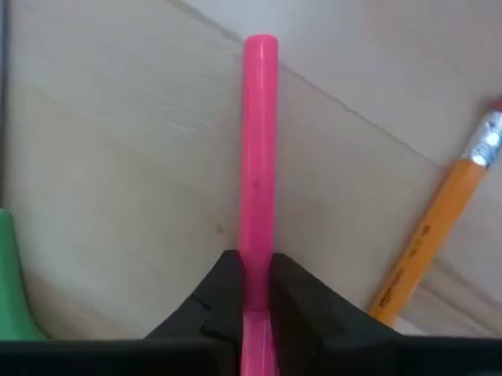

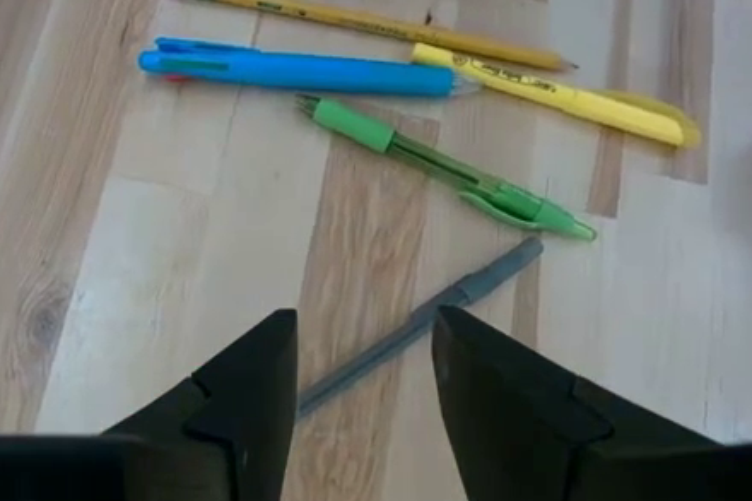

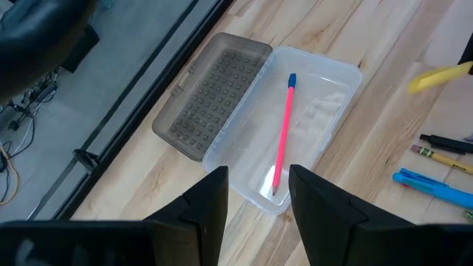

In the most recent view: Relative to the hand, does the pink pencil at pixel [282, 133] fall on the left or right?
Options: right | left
right
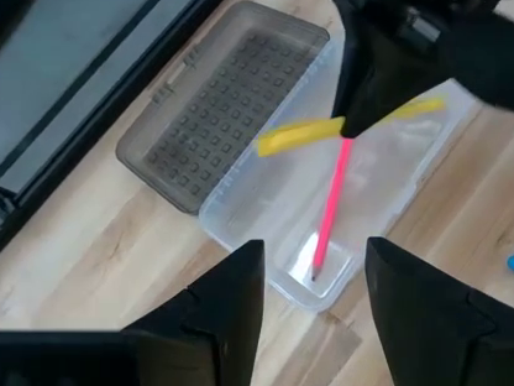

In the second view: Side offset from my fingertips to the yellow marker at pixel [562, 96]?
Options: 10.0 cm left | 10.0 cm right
10.0 cm right
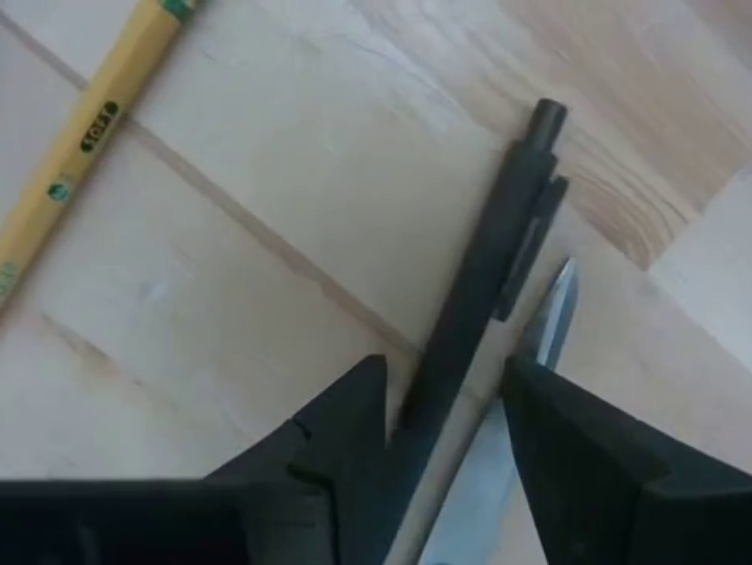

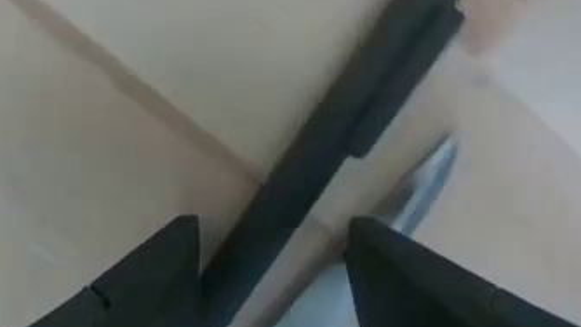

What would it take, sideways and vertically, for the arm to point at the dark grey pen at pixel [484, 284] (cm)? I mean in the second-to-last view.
0.8 cm right, then 1.8 cm up
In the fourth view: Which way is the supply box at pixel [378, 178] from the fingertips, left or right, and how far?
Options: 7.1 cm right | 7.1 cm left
7.1 cm right
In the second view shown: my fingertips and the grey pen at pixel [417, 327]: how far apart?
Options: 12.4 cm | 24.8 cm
12.4 cm
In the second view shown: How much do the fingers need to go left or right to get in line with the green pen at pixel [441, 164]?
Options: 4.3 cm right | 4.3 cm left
4.3 cm right
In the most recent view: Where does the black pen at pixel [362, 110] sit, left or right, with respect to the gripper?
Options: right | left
right
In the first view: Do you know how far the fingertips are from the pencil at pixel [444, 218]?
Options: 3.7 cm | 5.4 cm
5.4 cm
